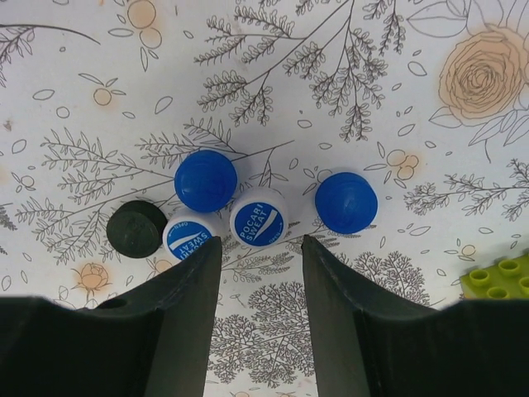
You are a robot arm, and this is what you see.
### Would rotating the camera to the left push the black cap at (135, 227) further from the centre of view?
No.

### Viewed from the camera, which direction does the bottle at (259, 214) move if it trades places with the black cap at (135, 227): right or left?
Left.

